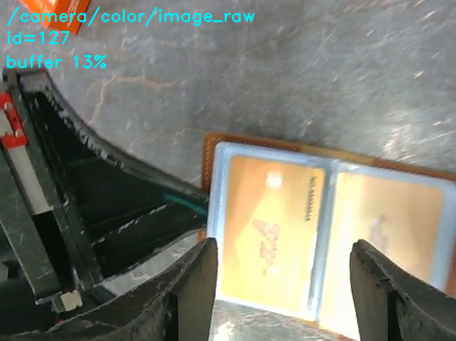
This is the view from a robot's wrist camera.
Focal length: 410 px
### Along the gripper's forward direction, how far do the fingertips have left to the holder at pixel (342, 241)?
Still 3.9 cm.

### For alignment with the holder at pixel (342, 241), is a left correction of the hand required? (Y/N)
N.

